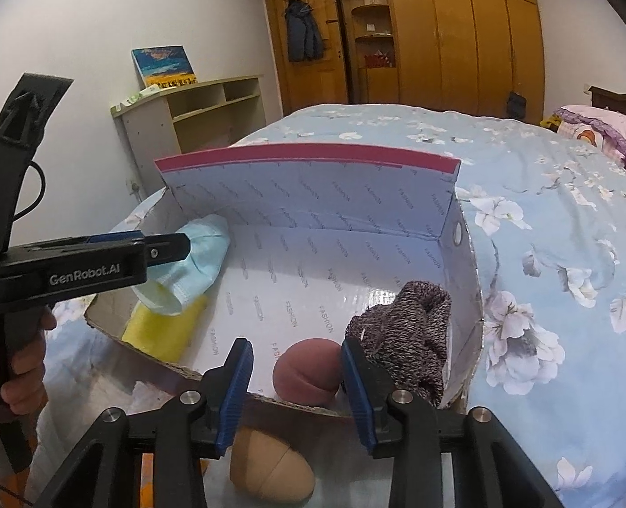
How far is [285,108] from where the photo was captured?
3.205m

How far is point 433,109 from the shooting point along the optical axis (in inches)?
91.09

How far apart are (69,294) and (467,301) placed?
0.213 metres

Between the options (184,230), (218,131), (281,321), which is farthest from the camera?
(218,131)

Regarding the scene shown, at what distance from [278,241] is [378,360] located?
0.168 meters

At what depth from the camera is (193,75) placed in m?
1.536

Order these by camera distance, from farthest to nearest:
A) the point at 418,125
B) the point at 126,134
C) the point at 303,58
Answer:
the point at 303,58
the point at 126,134
the point at 418,125

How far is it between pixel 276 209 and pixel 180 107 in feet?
5.387

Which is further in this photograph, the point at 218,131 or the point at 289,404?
the point at 218,131

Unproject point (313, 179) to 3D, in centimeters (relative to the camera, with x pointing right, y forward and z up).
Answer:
(0.0, 22.1, 6.1)

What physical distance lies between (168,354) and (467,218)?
0.979ft

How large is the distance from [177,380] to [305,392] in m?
0.111

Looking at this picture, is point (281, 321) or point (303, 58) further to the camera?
point (303, 58)

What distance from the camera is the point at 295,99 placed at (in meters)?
3.086

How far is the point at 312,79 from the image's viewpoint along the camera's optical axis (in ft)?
9.220

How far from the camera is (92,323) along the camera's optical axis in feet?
0.536

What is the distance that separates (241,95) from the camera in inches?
72.51

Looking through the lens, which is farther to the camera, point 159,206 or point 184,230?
point 159,206

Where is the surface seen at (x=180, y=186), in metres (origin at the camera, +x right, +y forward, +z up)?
(-0.135, 0.255, 0.072)

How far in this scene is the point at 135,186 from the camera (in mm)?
1331

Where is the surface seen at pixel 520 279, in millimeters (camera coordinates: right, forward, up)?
(179, 185, -18)

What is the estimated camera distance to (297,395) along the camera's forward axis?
12.8cm

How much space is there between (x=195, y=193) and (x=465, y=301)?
10.27 inches
